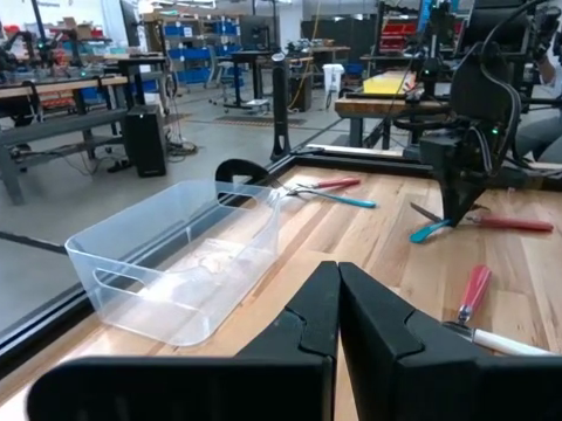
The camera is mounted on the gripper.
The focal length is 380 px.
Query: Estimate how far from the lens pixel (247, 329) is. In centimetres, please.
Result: 35.0 cm from the camera.
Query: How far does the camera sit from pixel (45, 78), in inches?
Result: I'd say 129.9 in.
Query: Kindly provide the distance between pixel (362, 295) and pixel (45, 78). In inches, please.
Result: About 155.5 in apart.
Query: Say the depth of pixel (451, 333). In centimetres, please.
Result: Somewhere near 6.3 cm.
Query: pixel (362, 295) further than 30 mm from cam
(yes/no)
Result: yes
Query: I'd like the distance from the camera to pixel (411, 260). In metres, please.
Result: Somewhere near 0.445 m.
